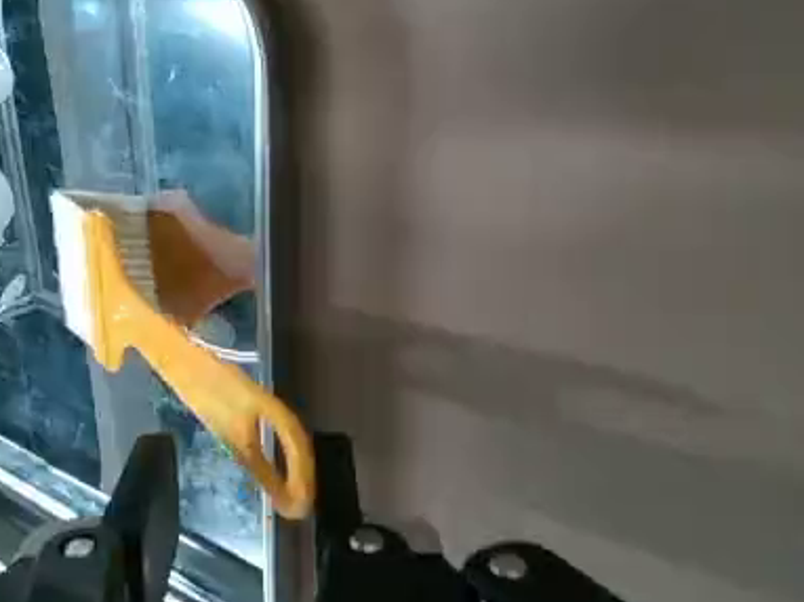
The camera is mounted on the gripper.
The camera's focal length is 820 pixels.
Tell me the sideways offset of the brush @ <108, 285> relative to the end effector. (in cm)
left 3.5
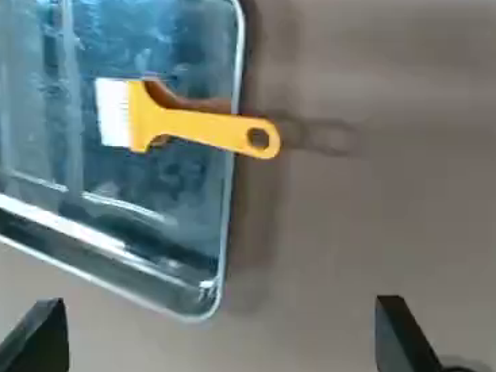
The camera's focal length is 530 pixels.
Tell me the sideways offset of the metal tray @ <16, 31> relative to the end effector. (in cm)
left 15.7
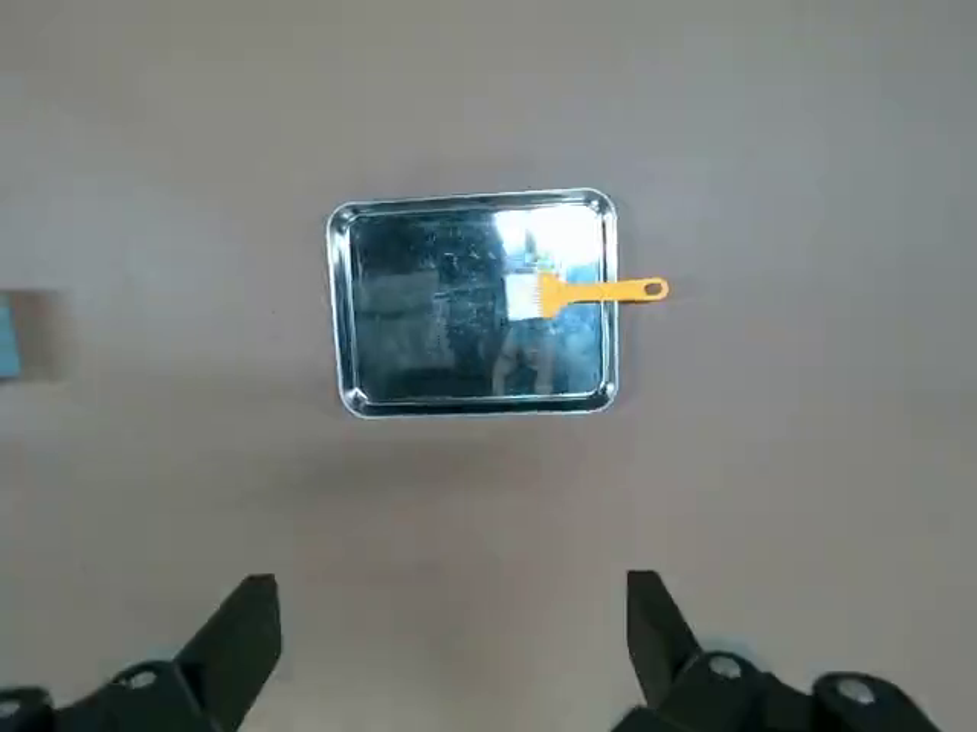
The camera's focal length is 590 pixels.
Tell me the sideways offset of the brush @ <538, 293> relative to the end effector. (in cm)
right 5.2
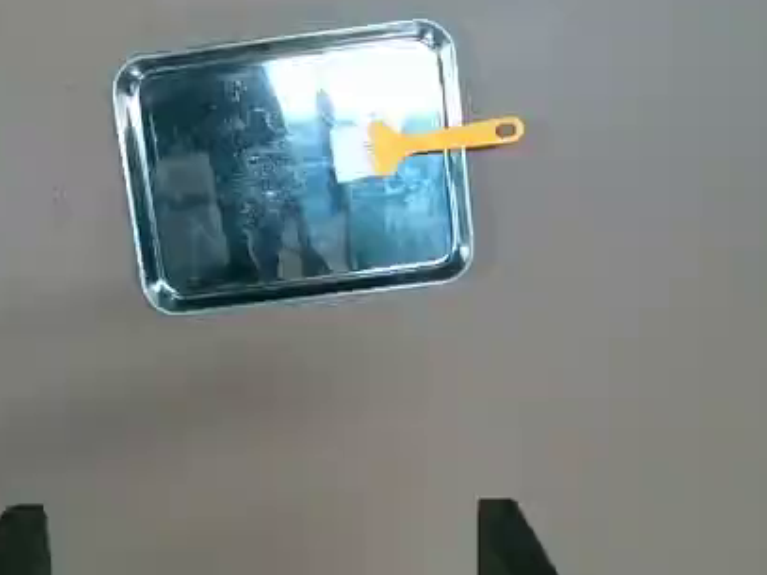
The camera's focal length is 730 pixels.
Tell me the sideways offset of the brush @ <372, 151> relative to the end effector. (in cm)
right 5.7
